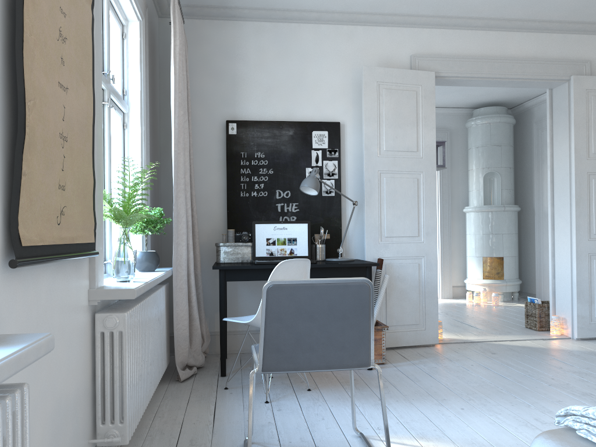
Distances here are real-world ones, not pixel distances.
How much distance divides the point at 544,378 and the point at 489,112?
189 inches

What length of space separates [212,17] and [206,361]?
9.08 feet

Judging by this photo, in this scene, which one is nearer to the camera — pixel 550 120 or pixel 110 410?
pixel 110 410

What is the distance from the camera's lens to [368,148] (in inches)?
167

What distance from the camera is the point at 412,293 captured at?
171 inches

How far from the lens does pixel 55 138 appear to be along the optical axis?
1.59 m

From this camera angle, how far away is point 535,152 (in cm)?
717

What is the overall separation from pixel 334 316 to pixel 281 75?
9.49 feet

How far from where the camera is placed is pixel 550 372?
11.6ft

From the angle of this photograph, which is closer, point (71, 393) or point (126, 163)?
point (71, 393)

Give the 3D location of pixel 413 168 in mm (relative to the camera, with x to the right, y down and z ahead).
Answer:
(975, -544, 4355)

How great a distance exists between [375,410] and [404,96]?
8.68 feet

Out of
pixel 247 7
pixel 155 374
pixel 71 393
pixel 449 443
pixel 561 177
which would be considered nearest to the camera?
pixel 71 393

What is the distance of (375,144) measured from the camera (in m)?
4.26

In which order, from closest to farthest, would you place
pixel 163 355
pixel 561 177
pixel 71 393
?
pixel 71 393 → pixel 163 355 → pixel 561 177

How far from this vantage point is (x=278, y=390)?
3194mm

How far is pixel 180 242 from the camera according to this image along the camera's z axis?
3419 millimetres

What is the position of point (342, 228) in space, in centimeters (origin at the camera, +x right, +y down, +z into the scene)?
(38, -4, 439)

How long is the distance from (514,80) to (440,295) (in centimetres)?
379

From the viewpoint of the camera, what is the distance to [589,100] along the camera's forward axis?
15.1 feet

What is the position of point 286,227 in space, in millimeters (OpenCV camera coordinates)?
(-91, -43, 3938)

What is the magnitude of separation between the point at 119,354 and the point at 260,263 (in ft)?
5.07

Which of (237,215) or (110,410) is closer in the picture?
(110,410)
